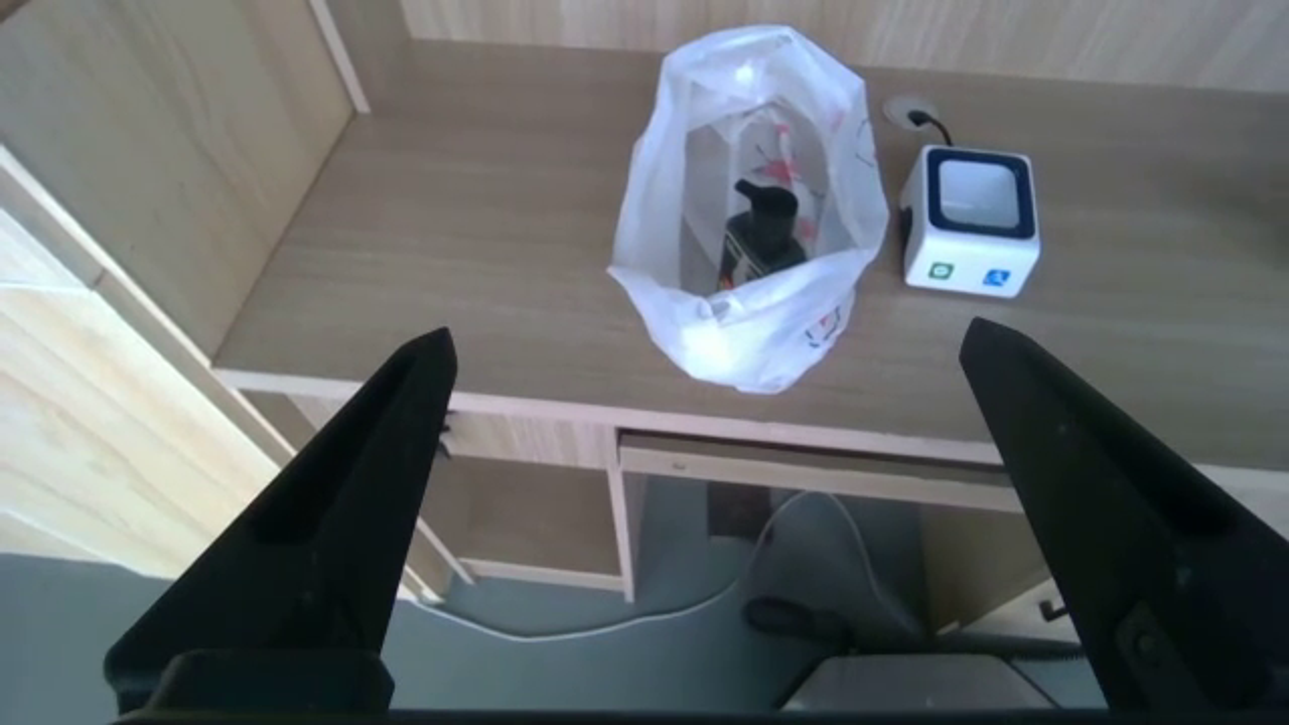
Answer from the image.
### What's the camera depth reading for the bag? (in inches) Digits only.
25.8

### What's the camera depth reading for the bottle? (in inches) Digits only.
17.7

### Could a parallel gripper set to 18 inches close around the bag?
yep

